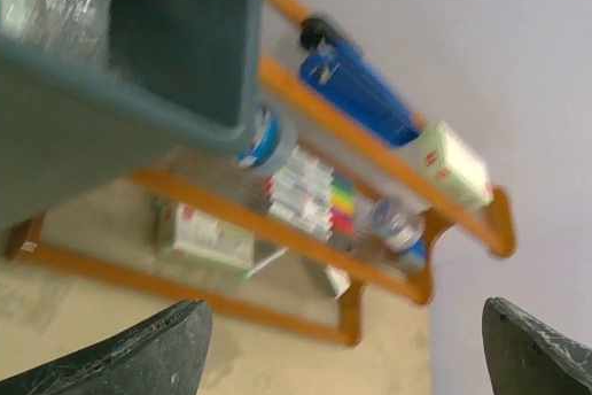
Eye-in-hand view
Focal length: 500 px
Along the gripper's axis, how far is the rack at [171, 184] ahead of the jaws?
Answer:
23.0 cm
Please say if the rack is on the left or right of the tool.
Answer:
left
